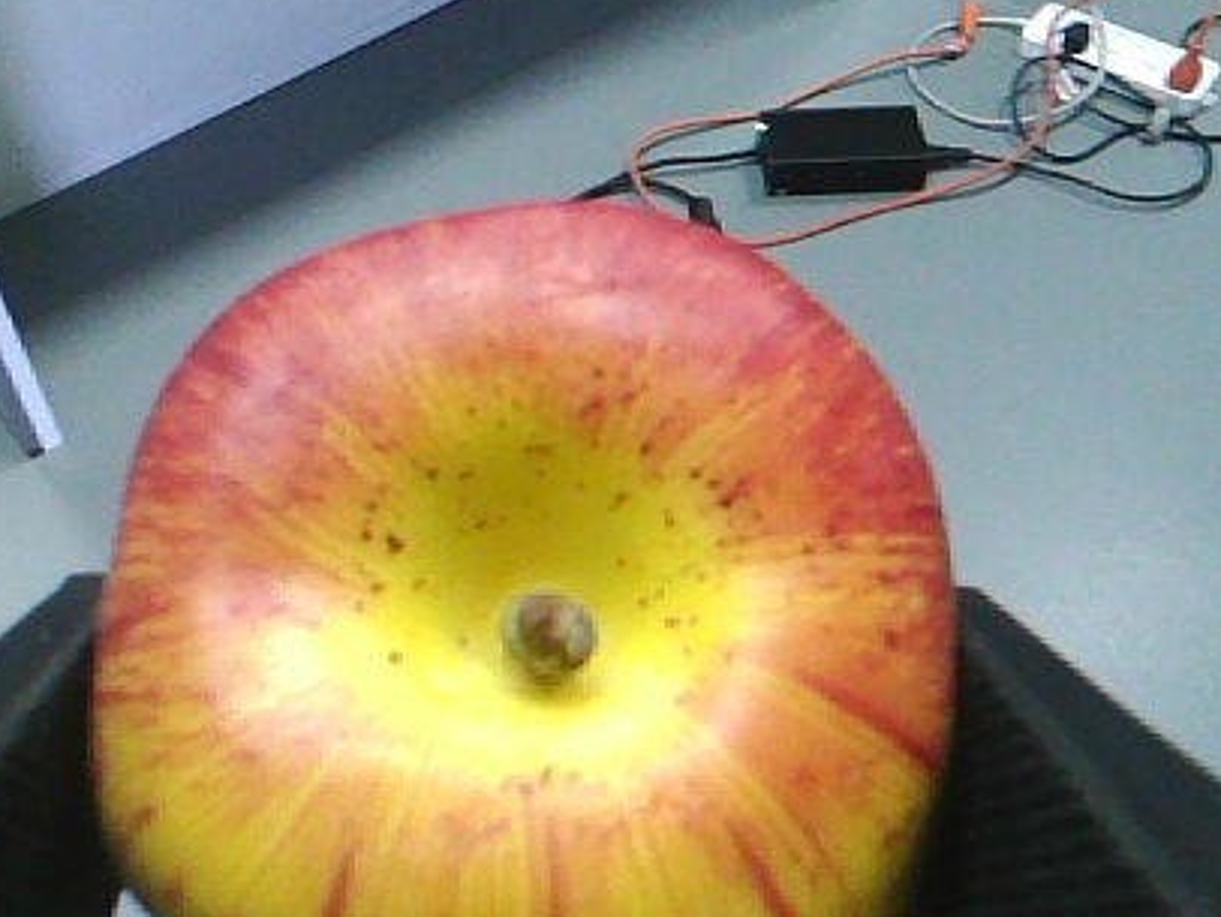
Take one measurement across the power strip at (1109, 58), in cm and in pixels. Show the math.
Actual size ≈ 22.3 cm
Edge pixels: (1023, 28), (1213, 96)
Size in pixels = √((1213 - 1023)² + (96 - 28)²) = 202 px
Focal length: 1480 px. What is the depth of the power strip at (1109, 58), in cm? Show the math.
Distance = focal length · actual size / size in pixels = 1480 · 22.3 / 202 = 163.4 cm
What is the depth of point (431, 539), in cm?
10.5
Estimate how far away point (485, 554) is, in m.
0.106
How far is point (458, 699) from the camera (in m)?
0.098
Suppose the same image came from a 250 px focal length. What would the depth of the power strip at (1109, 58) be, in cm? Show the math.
Distance = focal length · actual size / size in pixels = 250 · 22.3 / 202 = 27.6 cm
